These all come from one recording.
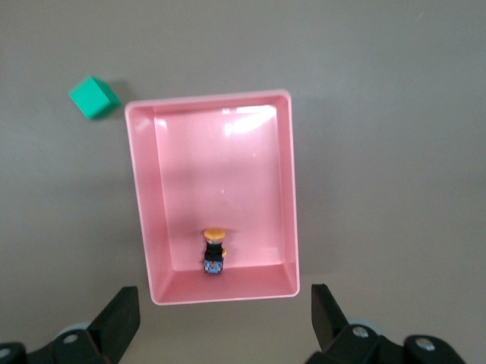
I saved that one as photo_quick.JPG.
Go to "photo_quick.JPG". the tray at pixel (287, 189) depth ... 0.490 meters
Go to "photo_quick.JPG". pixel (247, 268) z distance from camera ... 0.561 meters
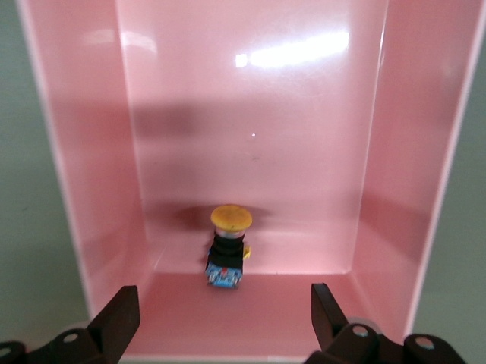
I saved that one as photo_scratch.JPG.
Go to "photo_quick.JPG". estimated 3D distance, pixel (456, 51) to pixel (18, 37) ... 0.749 meters
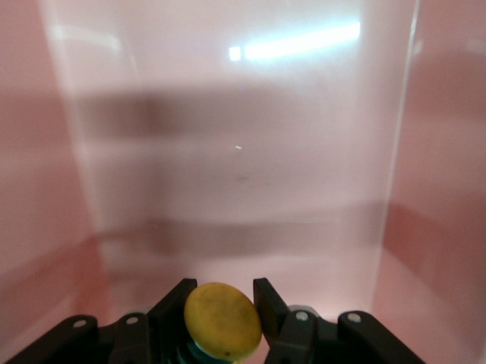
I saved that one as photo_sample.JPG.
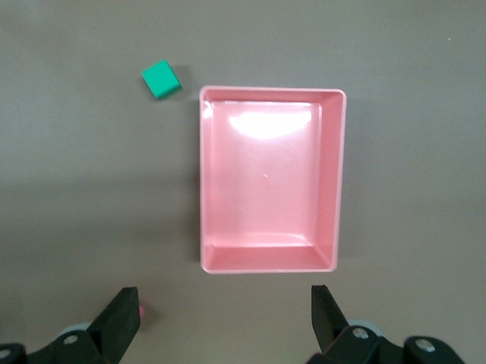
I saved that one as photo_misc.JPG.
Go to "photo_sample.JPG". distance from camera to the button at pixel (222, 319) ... 0.125 meters
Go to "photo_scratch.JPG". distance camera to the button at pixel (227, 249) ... 0.282 meters
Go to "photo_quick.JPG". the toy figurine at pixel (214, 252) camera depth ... 0.537 meters
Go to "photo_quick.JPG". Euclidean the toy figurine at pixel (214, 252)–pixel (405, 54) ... 0.485 meters
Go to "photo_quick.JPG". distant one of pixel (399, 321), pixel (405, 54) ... pixel (399, 321)
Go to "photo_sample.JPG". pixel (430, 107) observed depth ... 0.164 meters
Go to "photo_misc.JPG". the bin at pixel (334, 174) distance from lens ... 0.534 meters
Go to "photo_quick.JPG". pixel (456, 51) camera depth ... 0.500 meters
